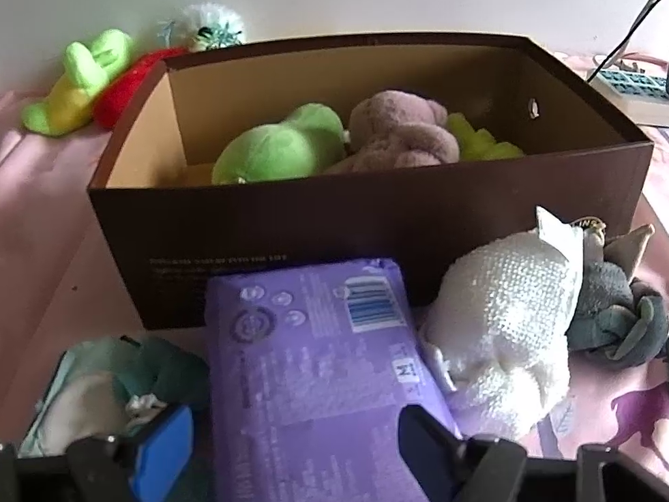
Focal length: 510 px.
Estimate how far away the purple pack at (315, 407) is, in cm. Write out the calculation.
Actual size ≈ 9.4 cm
Endpoints: (212, 412), (444, 402)
Apparent size = √((444 - 212)² + (412 - 402)²) = 232 px
Distance = focal length · actual size / apparent size = 510 · 9.4 / 232 = 20.7 cm
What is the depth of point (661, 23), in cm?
55.9
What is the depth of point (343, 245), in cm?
25.5
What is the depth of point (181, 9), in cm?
60.7
